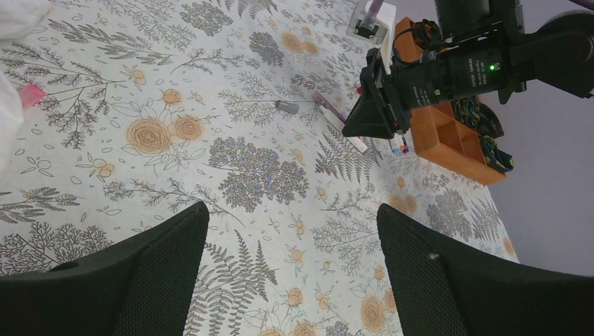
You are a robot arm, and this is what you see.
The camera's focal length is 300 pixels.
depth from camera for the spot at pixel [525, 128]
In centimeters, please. Relative to the camera, the spot at pixel [525, 128] sits at a depth of 71.4 centimeters.
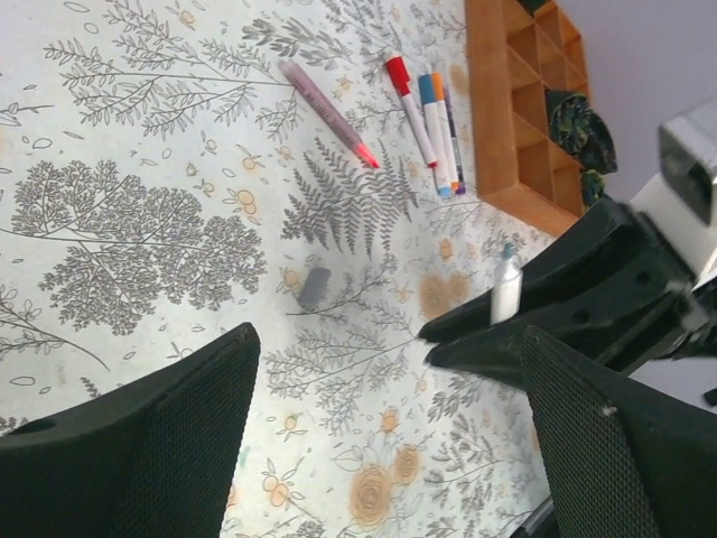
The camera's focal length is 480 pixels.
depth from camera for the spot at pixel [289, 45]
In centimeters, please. Relative to the camera, the spot at pixel [289, 45] sits at a depth of 36.7 centimeters.
